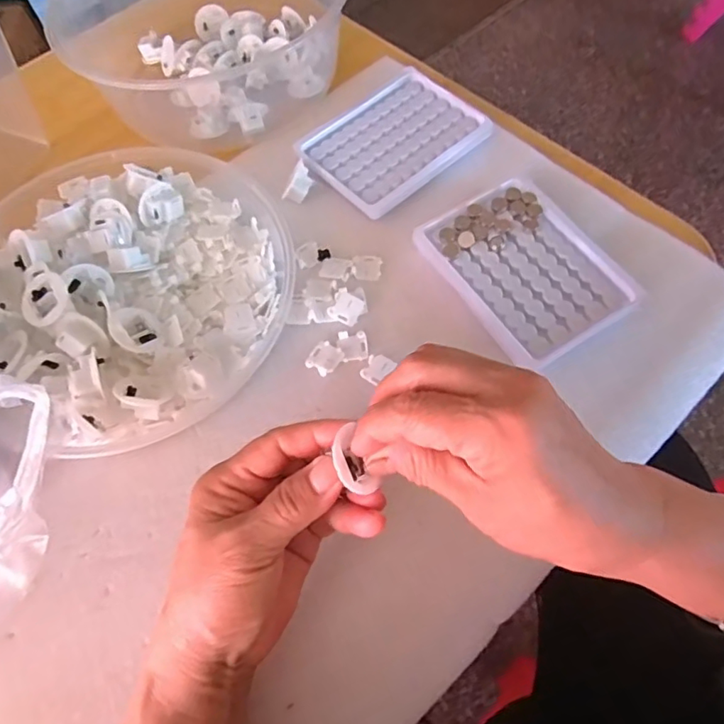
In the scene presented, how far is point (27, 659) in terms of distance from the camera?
0.290 m

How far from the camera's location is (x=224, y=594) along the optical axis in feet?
0.773

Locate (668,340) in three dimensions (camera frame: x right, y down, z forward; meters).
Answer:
(0.200, -0.014, 0.357)

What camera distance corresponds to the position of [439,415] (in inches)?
8.29

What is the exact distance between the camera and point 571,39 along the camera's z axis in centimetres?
160.6

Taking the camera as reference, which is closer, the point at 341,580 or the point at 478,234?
the point at 341,580

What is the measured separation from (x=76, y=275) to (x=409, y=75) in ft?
1.024

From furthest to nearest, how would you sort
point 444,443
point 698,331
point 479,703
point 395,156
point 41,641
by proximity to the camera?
1. point 479,703
2. point 395,156
3. point 698,331
4. point 41,641
5. point 444,443

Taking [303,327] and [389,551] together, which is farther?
[303,327]

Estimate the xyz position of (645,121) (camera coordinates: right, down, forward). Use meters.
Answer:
(0.755, -0.641, 1.451)

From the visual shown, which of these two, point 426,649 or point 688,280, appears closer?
point 426,649

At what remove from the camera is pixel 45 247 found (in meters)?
0.362

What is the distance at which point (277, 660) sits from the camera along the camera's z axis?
0.943ft

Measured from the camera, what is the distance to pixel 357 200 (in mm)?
404

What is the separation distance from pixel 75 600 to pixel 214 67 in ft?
1.371

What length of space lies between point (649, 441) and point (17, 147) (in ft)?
1.784

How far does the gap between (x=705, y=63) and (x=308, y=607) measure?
186.3 centimetres

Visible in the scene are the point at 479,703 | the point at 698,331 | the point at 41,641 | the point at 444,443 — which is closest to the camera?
the point at 444,443

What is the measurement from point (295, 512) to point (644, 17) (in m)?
2.056

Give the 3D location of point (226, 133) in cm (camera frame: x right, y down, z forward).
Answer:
(-11.2, -19.0, 45.3)

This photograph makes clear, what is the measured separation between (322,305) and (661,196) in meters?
1.229

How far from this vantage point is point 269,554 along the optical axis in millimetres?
241

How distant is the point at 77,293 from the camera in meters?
0.349
